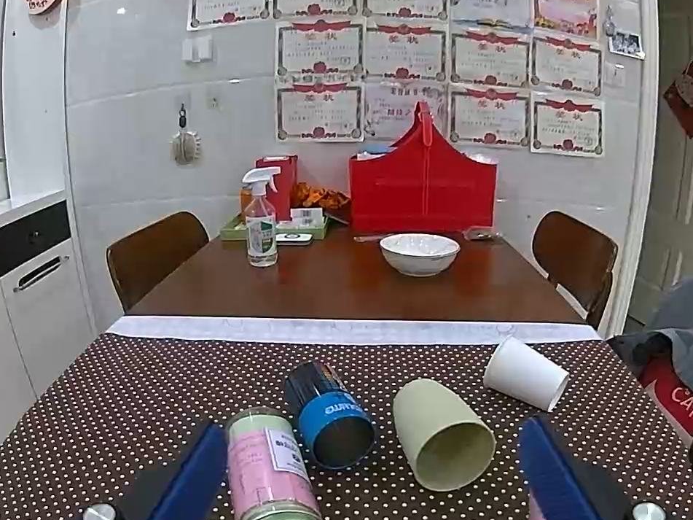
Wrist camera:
In the wrist camera image, does the blue-rimmed dark can @ x=337, y=430 need to be moved right or left to be at the white paper cup @ x=519, y=371?
[a] right
[b] left
-> [a] right
If you start at the pale green cup @ x=425, y=434 and move toward the white bowl @ x=422, y=256 in the picture, do you go down or up?
[a] up
[b] down
-> [a] up
Considering the gripper fingers open to 0.1 meters, is the pale green cup @ x=425, y=434 too wide to fit between them?
[a] Yes
[b] No
-> [b] No
Is the white bowl @ x=422, y=256 farther from or closer to the camera than the blue-rimmed dark can @ x=337, y=430? State which.
[a] farther
[b] closer
-> [a] farther
Camera directions only: what left/right, up/down and forward/back move takes the white bowl @ x=422, y=256 to the white paper cup @ x=519, y=371?
[a] 0.070 meters right, 0.172 meters down, 0.378 meters back
[b] 0.070 meters left, 0.172 meters down, 0.378 meters back
[c] 0.070 meters right, 0.172 meters up, 0.378 meters back
[d] 0.070 meters left, 0.172 meters up, 0.378 meters back
-> [a] 0.070 meters right, 0.172 meters down, 0.378 meters back
Would the gripper, opening to 0.1 meters, be too small for the white paper cup @ x=519, y=371?
[a] Yes
[b] No
-> [b] No
